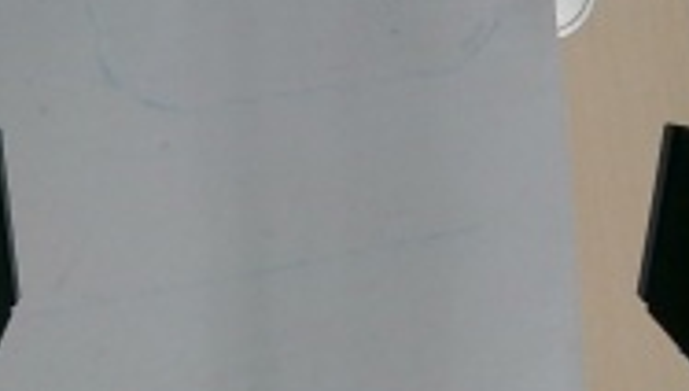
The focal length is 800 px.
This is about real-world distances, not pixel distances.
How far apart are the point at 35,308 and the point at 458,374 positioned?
189 millimetres

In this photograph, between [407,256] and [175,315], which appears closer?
[175,315]

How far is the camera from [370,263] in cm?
35.6

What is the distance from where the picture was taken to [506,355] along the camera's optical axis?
0.386 meters

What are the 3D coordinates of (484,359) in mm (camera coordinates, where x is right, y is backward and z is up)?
(62, -382, -73)

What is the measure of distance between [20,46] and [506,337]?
249mm

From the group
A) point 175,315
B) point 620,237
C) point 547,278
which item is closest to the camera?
point 175,315

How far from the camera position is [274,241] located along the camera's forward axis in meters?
0.340

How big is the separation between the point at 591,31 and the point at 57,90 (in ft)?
0.832

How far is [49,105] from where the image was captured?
0.988 feet

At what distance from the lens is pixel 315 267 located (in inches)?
13.70

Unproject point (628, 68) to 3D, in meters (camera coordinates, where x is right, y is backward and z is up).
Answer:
(0.138, -0.409, 0.063)

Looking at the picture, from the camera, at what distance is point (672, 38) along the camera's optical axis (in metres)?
0.415

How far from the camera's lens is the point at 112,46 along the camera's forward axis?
305mm

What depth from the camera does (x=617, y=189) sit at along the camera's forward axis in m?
0.416

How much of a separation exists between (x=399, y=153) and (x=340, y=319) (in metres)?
0.076

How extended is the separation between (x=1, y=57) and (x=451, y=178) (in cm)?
19.6

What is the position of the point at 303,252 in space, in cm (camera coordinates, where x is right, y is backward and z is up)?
(-1.8, -34.5, -2.4)

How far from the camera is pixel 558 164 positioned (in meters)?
0.379

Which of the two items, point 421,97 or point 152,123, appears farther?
point 421,97

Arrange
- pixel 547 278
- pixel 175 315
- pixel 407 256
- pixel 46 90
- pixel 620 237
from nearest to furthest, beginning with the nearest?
pixel 46 90, pixel 175 315, pixel 407 256, pixel 547 278, pixel 620 237

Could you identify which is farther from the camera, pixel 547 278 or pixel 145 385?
pixel 547 278

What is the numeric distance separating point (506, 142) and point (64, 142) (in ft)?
0.631
